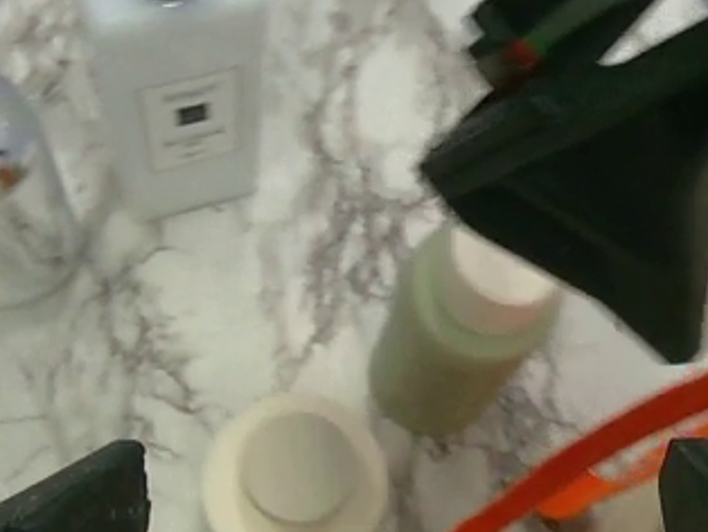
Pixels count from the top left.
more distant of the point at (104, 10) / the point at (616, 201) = point at (104, 10)
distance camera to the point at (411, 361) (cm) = 41
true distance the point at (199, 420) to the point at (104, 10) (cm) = 21
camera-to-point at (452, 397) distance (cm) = 42
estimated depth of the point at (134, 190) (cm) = 48
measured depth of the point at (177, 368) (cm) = 48
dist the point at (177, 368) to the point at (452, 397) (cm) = 15
